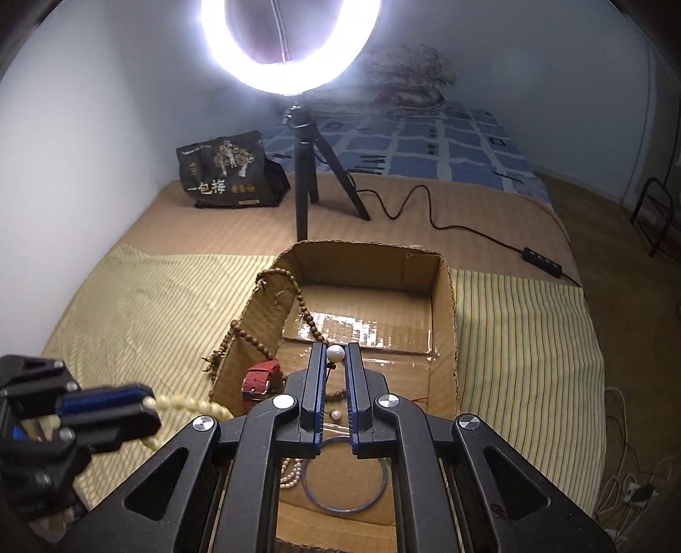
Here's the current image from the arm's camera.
Prompt: Please report the distance between the lens and point (407, 311). In centimetres, please. No need to be exact. Write numbers in words.
Response: twenty-seven centimetres

Prompt: Work out how far the box at (442, 331) is from the camera's viewpoint. In centimetres, please. No need to be exact. Write numbers in words.
Response: twenty-one centimetres

Prompt: Tell me the distance between the loose pearl at (336, 414) and the dark printed bag at (225, 170). In centimetres, please. No need to be exact. Write numbers in words.
Response: forty-five centimetres

